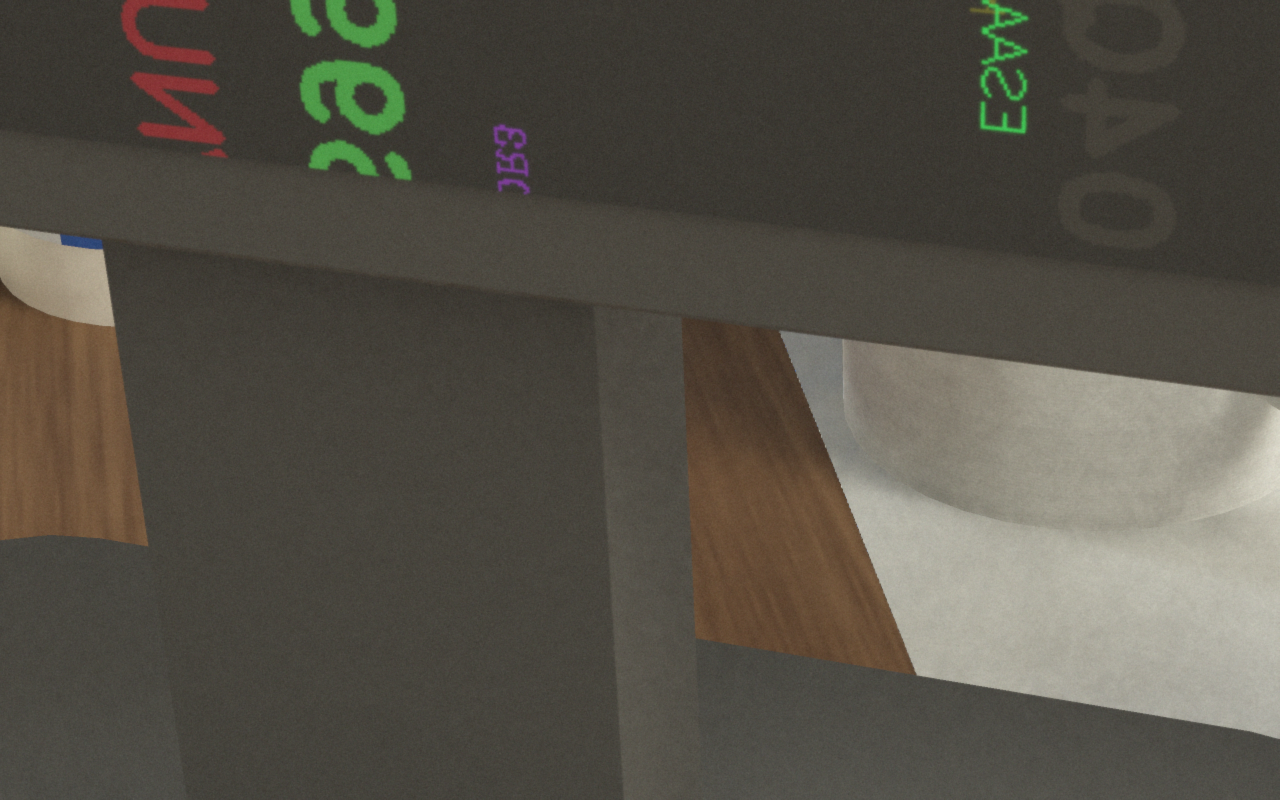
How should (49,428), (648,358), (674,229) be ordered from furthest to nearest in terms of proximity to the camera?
1. (49,428)
2. (648,358)
3. (674,229)

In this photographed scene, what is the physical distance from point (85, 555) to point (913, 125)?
0.689ft

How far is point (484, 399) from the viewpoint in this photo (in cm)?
31.3

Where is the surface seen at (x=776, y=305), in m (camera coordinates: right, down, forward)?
(0.013, -0.009, 0.284)

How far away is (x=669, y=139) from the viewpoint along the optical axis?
0.912 ft

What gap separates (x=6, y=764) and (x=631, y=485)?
12.2 centimetres

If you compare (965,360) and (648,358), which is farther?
(965,360)

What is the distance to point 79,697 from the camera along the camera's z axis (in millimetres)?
415

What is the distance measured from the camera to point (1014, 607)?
1.444ft

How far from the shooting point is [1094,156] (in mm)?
264

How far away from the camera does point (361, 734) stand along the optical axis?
343 mm

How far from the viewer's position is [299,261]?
30.0 centimetres

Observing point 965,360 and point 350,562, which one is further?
point 965,360

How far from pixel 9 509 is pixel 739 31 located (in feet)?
0.779

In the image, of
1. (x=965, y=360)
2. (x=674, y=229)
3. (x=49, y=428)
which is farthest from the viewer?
(x=49, y=428)

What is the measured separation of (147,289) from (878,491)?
6.85 inches

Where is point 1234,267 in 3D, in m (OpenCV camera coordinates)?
(0.052, -0.012, 0.265)

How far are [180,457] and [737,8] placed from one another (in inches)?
3.72

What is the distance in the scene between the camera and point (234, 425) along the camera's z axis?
32.6 cm

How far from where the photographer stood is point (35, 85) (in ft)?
0.983

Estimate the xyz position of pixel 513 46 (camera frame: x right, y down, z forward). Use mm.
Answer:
(-12, -32, 279)

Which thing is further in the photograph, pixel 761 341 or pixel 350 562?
pixel 761 341

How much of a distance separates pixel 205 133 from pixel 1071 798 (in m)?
0.153
